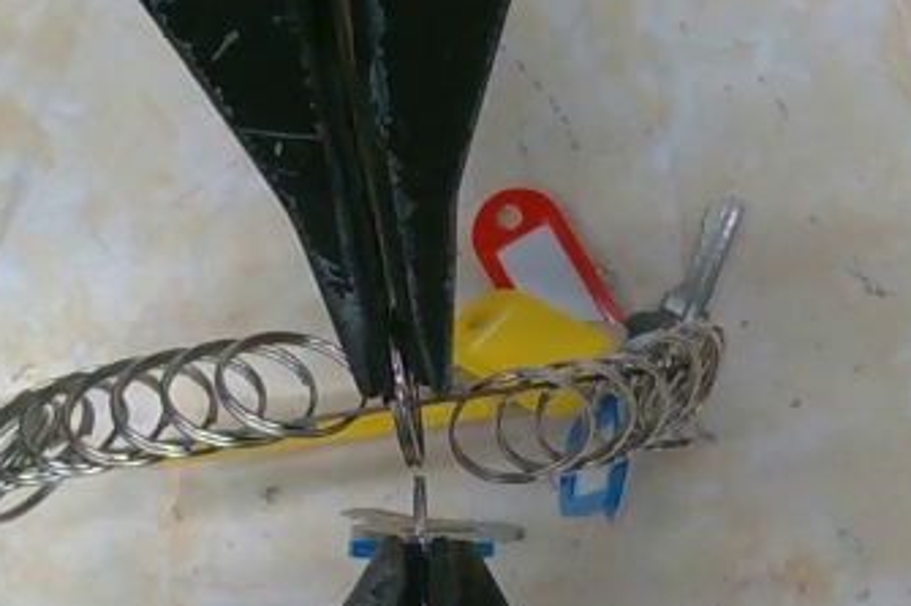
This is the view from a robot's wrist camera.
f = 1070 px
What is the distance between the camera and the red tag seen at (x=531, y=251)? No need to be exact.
About 25 centimetres.
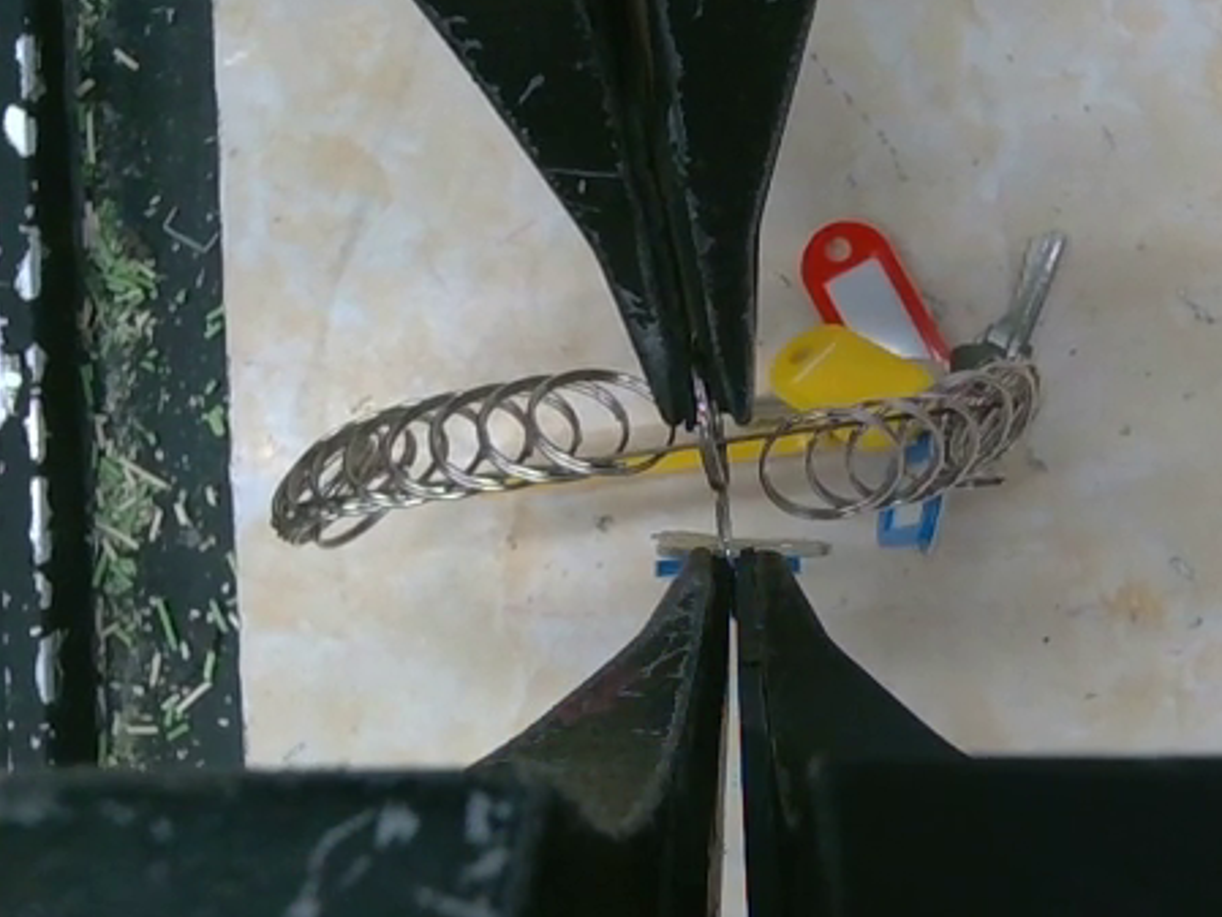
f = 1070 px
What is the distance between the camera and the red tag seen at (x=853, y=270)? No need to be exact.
About 25 centimetres.
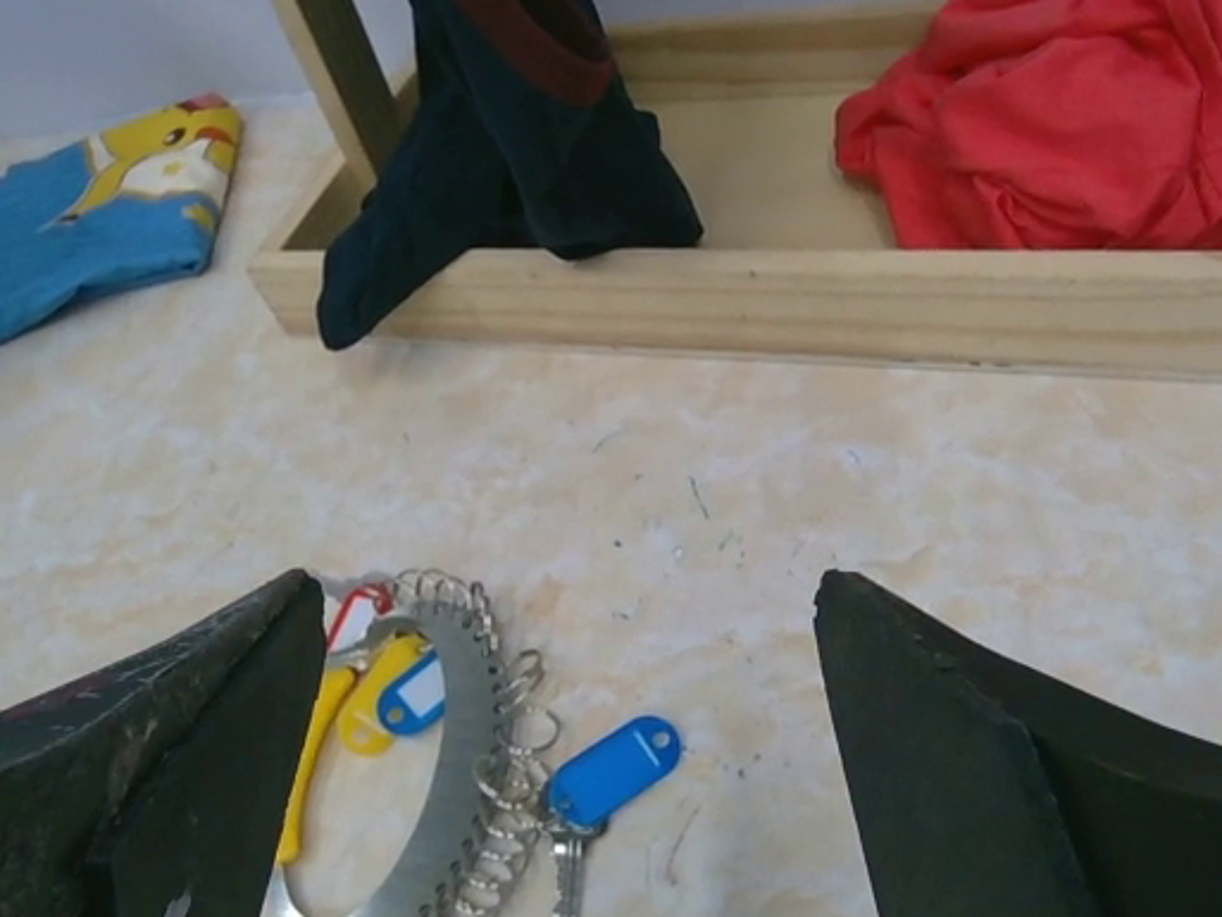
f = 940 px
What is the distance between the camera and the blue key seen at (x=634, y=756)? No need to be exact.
About 31 centimetres.
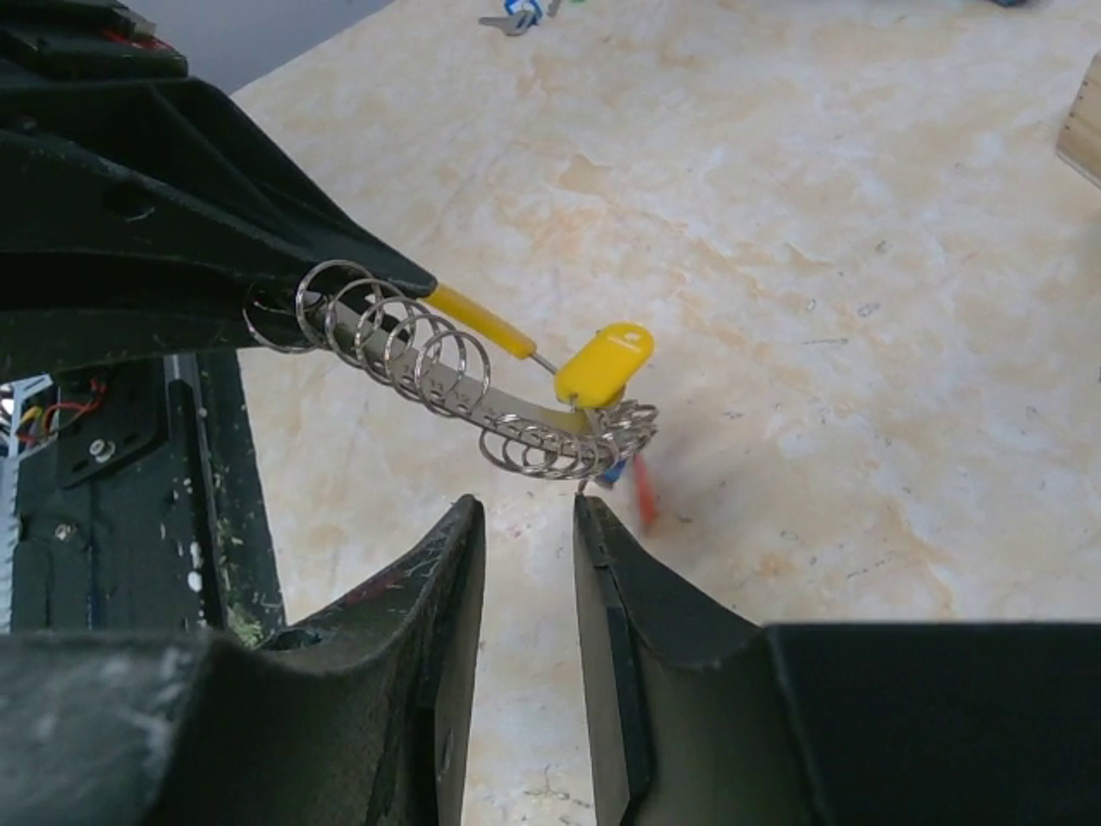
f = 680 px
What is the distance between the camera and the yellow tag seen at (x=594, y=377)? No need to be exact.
About 24 centimetres.
